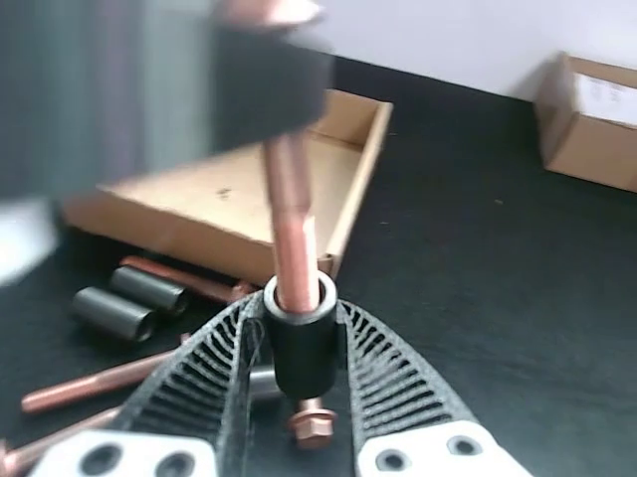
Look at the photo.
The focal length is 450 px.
Is the separation between the box located at (x=364, y=169) and the camera under 52 centimetres? (Y/N)

Y

Is the separation between the dark sleeve located at (x=302, y=338) and the camera under 6.8 centimetres? (Y/N)

N

Is the separation between pixel (x=503, y=383) and the camera under 10 centimetres? (Y/N)

N

